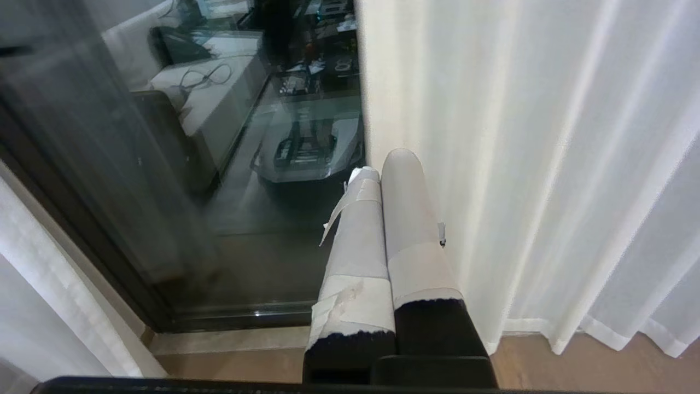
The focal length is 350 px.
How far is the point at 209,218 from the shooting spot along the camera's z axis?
1071mm

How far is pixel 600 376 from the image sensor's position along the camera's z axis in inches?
44.97

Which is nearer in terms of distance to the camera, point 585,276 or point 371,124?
point 371,124

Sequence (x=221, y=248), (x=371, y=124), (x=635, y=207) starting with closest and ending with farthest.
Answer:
(x=371, y=124), (x=635, y=207), (x=221, y=248)

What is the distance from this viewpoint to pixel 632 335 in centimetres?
118.3

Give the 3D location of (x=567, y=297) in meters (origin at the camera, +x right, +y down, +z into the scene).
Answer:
(0.705, 0.319, 1.140)

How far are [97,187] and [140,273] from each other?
1.196 feet

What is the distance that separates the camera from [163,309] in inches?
52.43

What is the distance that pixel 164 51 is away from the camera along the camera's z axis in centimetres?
74.5

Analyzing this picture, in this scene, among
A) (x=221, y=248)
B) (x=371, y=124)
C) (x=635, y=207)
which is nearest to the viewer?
(x=371, y=124)

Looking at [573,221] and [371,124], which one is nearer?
[371,124]

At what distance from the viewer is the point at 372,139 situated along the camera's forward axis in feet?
2.210

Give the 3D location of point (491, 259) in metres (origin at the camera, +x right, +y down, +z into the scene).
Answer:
(0.390, 0.166, 0.982)

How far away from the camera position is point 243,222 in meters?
1.084

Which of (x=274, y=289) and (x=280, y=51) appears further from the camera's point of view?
(x=274, y=289)

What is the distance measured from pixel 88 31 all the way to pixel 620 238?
1349 mm

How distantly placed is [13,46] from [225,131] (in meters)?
0.449

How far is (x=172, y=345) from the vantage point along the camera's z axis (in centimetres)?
136.9

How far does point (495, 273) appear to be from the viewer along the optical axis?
1.012 meters

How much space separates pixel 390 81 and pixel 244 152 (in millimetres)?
473

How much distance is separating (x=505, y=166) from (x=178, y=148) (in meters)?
0.806

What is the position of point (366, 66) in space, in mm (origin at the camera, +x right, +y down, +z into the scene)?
(22, -221, 578)

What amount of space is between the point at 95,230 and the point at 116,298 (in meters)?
0.317
